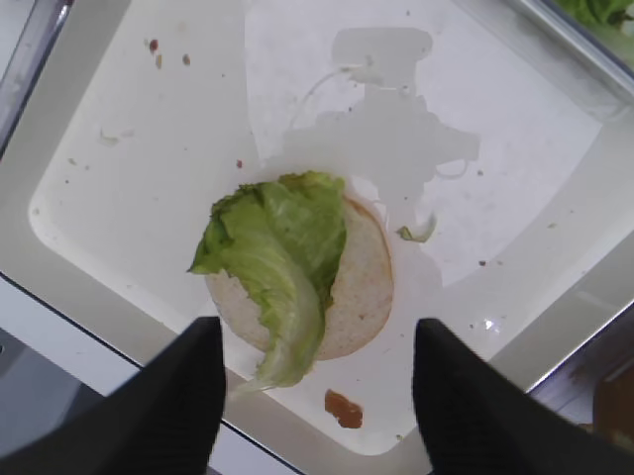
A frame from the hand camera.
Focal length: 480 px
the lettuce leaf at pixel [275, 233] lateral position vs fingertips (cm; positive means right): -1.7
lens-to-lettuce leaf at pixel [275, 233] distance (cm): 18.9
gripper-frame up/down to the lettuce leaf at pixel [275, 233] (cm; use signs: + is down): -0.1
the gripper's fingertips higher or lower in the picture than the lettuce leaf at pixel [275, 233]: lower
